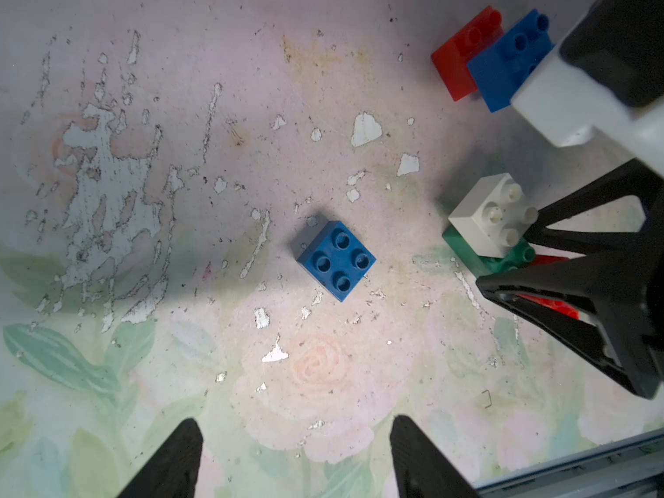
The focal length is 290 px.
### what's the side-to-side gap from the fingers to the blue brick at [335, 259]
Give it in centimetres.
2.2cm right

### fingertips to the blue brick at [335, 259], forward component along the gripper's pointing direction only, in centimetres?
Around 8.4cm

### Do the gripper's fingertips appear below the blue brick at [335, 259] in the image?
Yes

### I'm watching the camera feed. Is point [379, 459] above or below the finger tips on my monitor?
Below

